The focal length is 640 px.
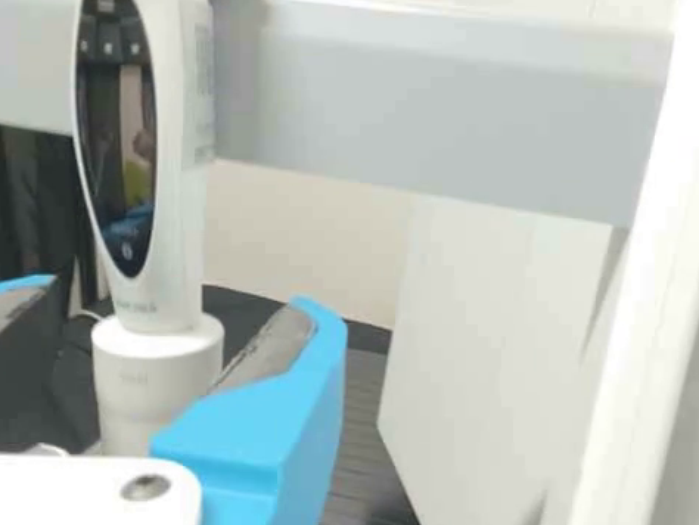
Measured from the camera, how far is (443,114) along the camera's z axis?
17.6 cm

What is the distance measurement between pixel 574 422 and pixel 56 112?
0.185 metres

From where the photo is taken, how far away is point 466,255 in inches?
15.41

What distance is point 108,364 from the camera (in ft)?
0.579

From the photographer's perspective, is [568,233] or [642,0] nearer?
[642,0]

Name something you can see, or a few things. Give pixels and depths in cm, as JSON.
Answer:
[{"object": "grey rail", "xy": [422, 83], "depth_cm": 17.5}, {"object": "pipette", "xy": [189, 121], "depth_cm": 16.2}, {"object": "pale collar", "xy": [148, 379], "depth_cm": 17.5}]

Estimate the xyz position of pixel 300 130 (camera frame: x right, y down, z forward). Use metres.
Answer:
(-0.014, -0.038, 0.186)

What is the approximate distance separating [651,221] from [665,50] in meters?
0.044

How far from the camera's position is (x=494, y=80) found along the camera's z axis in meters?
0.172

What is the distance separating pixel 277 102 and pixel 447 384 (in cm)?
27.2

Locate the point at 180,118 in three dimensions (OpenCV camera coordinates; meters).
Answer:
(-0.041, -0.035, 0.157)

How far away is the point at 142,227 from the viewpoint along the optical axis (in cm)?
16.6

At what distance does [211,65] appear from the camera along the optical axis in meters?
0.176

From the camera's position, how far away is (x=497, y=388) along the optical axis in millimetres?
348

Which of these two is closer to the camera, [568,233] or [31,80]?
[31,80]

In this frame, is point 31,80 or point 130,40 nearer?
point 130,40

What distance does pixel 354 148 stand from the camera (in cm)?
18.4

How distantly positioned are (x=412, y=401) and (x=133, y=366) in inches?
12.73
